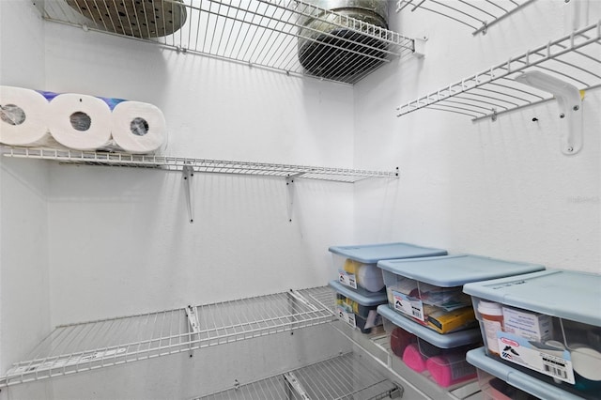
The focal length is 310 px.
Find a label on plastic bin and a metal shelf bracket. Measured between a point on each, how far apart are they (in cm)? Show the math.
Label on plastic bin: pixel (536, 356), depth ≈ 40.6 cm
Metal shelf bracket: pixel (564, 107), depth ≈ 53.1 cm
Gap in the image plane ≈ 38.9 cm
Depth gap = 53.1 - 40.6 = 12.5 cm
Distance = √(gap in the image plane² + depth gap²) = √(38.9² + 12.5²) = 40.9 cm
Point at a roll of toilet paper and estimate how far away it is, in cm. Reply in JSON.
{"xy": [80, 121], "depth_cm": 61.8}
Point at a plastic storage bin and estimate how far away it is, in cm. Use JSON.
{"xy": [441, 286], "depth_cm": 51.8}
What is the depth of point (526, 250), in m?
0.60
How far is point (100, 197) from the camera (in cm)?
76.4
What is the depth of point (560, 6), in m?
0.55
